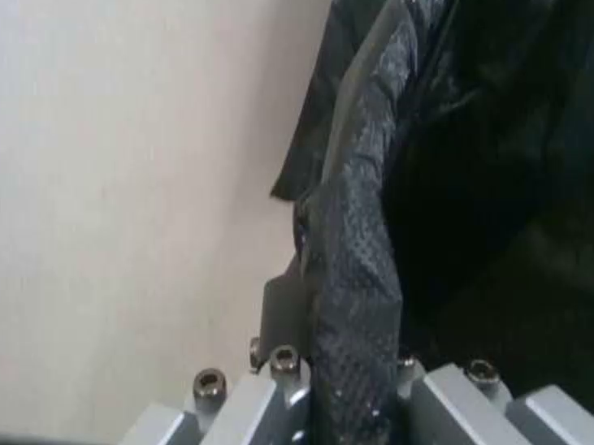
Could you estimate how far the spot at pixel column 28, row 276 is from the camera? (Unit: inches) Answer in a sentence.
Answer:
From the viewpoint of this photo, the spot at pixel column 28, row 276 is 15.7 in away.
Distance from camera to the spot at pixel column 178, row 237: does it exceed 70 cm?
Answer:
No
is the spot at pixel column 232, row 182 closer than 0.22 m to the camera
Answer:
No
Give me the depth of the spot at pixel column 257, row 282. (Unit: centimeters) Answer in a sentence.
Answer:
The estimated depth of the spot at pixel column 257, row 282 from the camera is 46.2 cm.
